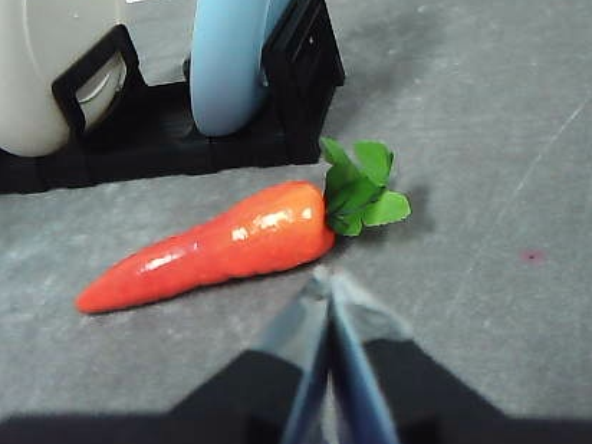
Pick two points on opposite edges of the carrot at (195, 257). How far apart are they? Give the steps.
Actual span ≈ 17.6 cm
Edge pixels: (83, 311), (390, 165)
Span in the image = √((390 - 83)² + (311 - 165)²) = 340 px
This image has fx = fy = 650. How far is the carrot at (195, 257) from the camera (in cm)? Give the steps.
Depth = focal length · actual span / span in the image = 650 · 17.6 / 340 = 33.6 cm
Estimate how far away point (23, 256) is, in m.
0.405
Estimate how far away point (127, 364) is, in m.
0.307
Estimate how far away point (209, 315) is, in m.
0.320
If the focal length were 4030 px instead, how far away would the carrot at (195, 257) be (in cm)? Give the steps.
Depth = focal length · actual span / span in the image = 4030 · 17.6 / 340 = 208.6 cm
